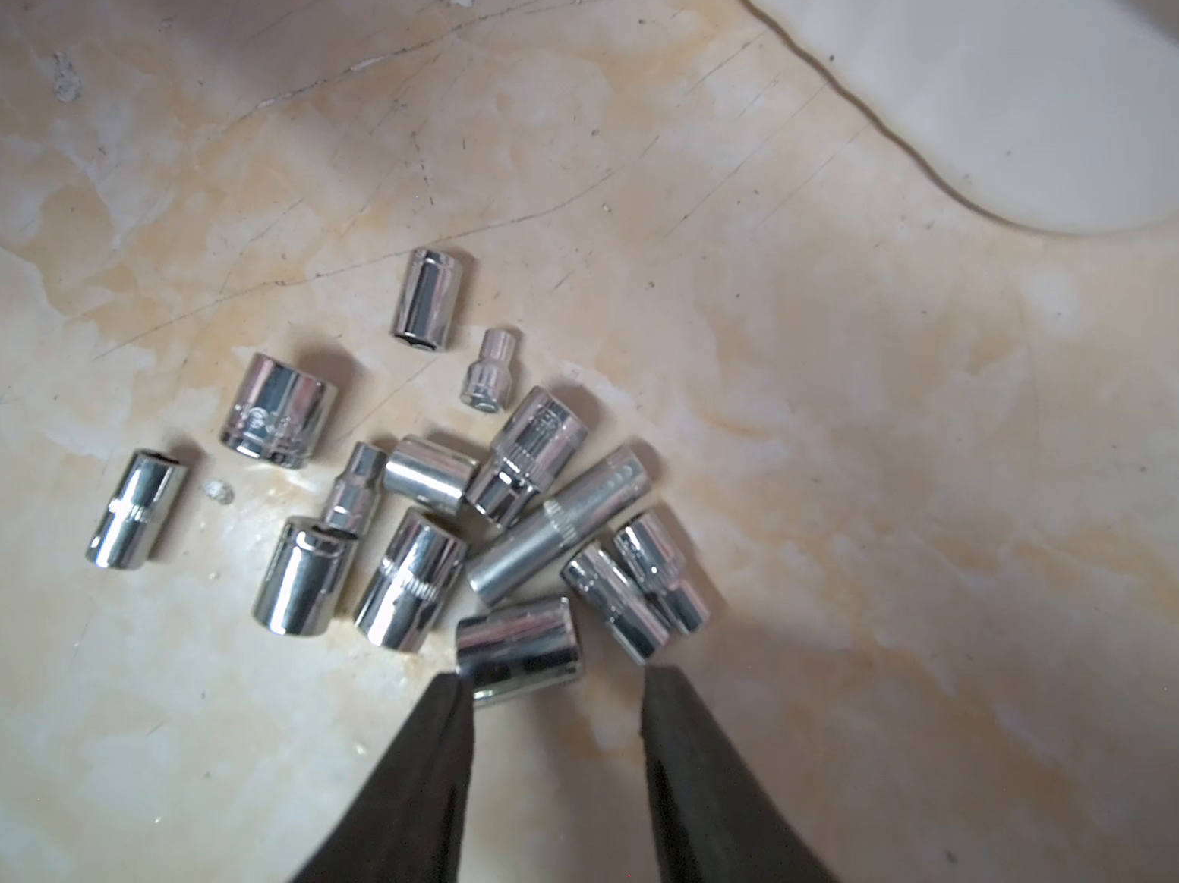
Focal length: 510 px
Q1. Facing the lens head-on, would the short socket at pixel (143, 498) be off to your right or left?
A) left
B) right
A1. B)

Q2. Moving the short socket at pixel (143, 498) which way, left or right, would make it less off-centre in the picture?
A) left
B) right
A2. B)

